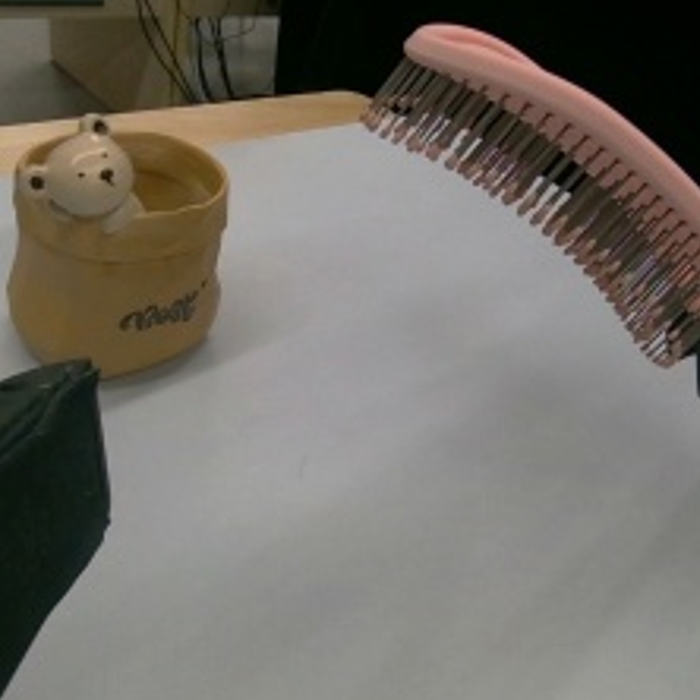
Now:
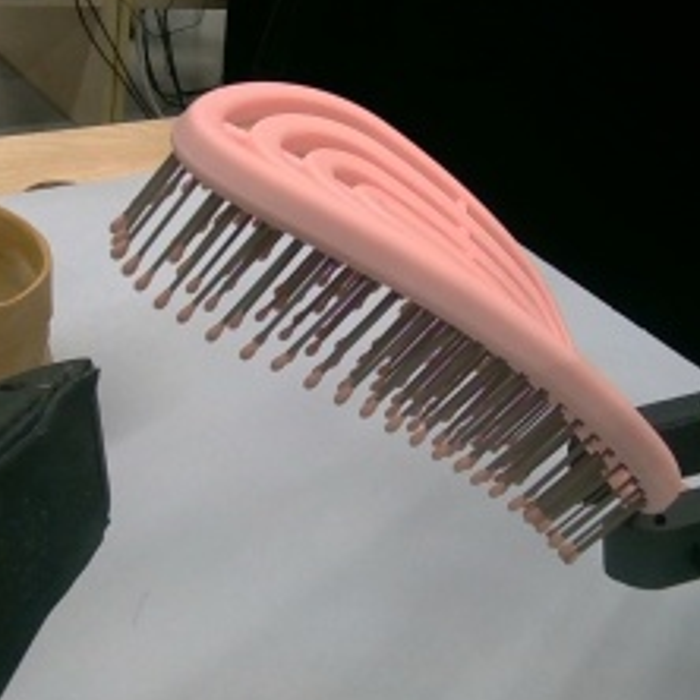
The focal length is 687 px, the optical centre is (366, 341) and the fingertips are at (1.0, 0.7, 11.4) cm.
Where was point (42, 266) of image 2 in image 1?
[220, 185]
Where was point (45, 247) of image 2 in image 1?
[222, 170]
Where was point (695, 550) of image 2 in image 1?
out of view
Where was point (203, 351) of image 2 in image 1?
[323, 280]
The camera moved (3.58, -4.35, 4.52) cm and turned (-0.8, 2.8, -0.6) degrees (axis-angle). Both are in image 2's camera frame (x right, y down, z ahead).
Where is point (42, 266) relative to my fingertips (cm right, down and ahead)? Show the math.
In image 1: (220, 185)
Lens distortion: small
Without the rotation = (220, 185) rotated by (0.8, -2.8, 0.6) degrees = (186, 171)
Shift in x = 186 − 42 = 144 px
Pixels from centre = 186 − 366 = -180 px
Depth = (focal length × move right − pixels from centre × move ahead) / shift = (687 × 3.58 − (-180) × 4.52) / 144 = (2459.46 − (-813.6)) / 144 = 3273.06 / 144 = 22.7 cm
Right of the camera = (x − centre x) × depth / focal length = (42 − 366) × 22.7 / 687 = -10.7 cm
Down from the camera = (y − centre y) × depth / focal length = (266 − 341) × 22.7 / 687 = -2.5 cm
Offset = (right, down, depth) − fingertips = (-10.7, -2.5, 22.7) − (1.0, 0.7, 11.4) = (-11.7, -3.2, 11.3) cm
Is that point where the fingertips would close? no
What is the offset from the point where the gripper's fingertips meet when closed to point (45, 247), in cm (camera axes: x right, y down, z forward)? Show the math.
In image 1: (222, 170)
Lens distortion: small
Without the rotation = (222, 170) rotated by (0.8, -2.8, 0.6) degrees = (188, 156)
Shift in x = 188 − 45 = 143 px
Pixels from centre = 188 − 366 = -178 px
Depth = (focal length × move right − pixels from centre × move ahead) / shift = (687 × 3.58 − (-178) × 4.52) / 143 = (2459.46 − (-804.56)) / 143 = 3264.02 / 143 = 22.8 cm
Right of the camera = (x − centre x) × depth / focal length = (45 − 366) × 22.8 / 687 = -10.7 cm
Down from the camera = (y − centre y) × depth / focal length = (247 − 341) × 22.8 / 687 = -3.1 cm
Offset = (right, down, depth) − fingertips = (-10.7, -3.1, 22.8) − (1.0, 0.7, 11.4) = (-11.7, -3.8, 11.4) cm
Is that point where the fingertips would close? no
